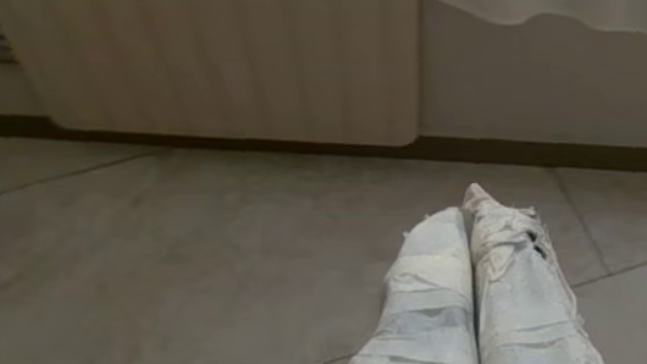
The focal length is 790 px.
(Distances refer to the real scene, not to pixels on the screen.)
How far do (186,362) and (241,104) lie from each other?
27.1 cm

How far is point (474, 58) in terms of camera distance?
755 millimetres

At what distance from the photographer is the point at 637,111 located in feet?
2.55

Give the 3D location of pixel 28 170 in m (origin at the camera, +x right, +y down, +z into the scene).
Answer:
(-0.342, -0.010, 0.949)

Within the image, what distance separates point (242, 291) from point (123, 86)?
0.25 metres

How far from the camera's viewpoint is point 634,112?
778 millimetres

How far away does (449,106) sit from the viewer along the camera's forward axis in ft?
2.67

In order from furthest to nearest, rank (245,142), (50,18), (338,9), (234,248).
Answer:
(245,142), (234,248), (50,18), (338,9)

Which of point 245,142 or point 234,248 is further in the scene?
point 245,142

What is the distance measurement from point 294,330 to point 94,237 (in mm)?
257

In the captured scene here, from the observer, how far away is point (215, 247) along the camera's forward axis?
2.796ft

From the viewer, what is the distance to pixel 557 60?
2.421 feet

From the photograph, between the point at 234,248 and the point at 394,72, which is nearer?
the point at 394,72

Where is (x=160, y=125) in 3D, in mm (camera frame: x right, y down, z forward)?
(-178, -60, 890)

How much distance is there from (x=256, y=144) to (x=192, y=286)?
19.9cm

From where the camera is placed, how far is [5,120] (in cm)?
96.5

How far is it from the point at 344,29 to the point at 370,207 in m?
0.21

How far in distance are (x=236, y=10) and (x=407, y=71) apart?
16.7 centimetres

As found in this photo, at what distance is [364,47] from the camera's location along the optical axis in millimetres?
746

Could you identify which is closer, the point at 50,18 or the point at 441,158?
the point at 50,18

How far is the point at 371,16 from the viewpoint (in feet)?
2.35

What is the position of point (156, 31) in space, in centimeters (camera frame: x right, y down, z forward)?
(-15.7, -14.0, 77.7)

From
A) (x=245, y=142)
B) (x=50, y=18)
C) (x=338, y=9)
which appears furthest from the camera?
(x=245, y=142)
